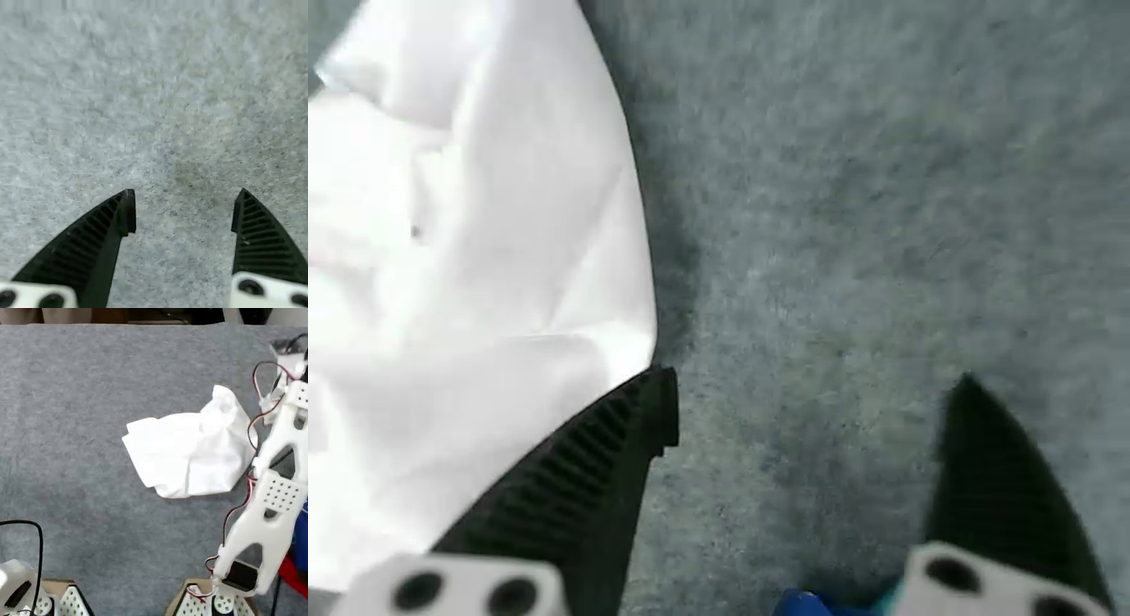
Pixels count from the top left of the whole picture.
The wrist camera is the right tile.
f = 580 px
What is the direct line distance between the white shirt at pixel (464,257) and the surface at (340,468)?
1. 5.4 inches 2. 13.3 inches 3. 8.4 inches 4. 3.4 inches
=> 4.
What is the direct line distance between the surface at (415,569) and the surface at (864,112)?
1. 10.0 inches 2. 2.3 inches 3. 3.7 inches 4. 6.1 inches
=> 4.
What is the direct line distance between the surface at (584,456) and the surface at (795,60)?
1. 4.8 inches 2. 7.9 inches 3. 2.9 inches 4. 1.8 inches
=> 1.
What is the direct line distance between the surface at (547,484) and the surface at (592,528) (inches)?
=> 0.5 inches
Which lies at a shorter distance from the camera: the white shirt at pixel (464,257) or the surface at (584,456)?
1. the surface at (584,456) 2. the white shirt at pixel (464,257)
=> 1.
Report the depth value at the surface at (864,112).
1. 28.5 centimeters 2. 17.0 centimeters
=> 2.
